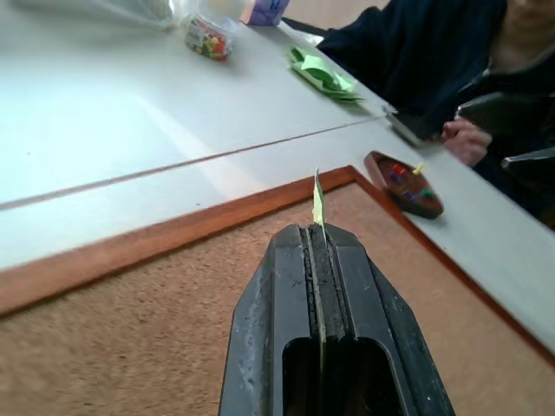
Let me know the depth of the spot at <387, 298>. Answer in cm.
Answer: 6.8 centimeters
camera to the spot at <288, 300> distance pls
Answer in cm.
Answer: 6.3 centimeters
camera to the spot at <25, 305> distance pls
Answer in cm.
Answer: 12.9 centimeters
between the spot at <228, 79> and the spot at <333, 105> which is further from camera
Answer: The spot at <333, 105>
What is the distance between the camera and the spot at <266, 146>? Answer in cm.
Answer: 32.8 centimeters
Is the spot at <455, 91> less than 100 centimeters away from where the picture was taken? Return a boolean.
Answer: True
